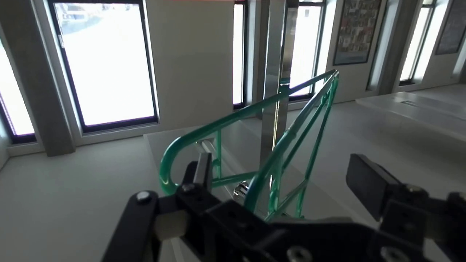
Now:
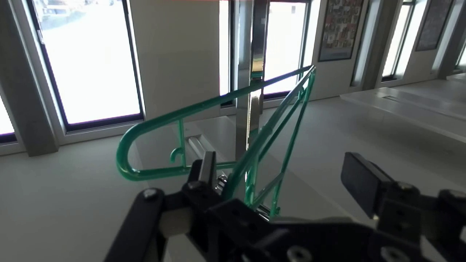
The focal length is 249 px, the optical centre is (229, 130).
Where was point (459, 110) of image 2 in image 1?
out of view
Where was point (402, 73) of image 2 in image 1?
[420, 77]
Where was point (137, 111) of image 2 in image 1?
[152, 114]
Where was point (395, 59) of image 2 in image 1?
[413, 62]
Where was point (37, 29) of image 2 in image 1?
[58, 34]
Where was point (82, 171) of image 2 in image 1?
[97, 172]
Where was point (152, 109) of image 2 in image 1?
[166, 112]
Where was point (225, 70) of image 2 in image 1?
[238, 73]
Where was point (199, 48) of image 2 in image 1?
[213, 52]
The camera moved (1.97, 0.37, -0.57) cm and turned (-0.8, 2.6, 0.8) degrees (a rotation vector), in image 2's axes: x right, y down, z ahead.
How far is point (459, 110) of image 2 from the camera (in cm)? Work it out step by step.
In image 1: out of view, so can't triangulate
Depth ≈ 321.2 cm
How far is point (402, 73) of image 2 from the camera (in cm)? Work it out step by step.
In image 1: (420, 77)
Lens distortion: small
Without the rotation = (420, 77) rotated by (0.8, -2.6, -0.8) degrees = (402, 73)
Shift in x = 402 - 402 = 0 px, too small to triangulate
Depth ≈ 583.2 cm
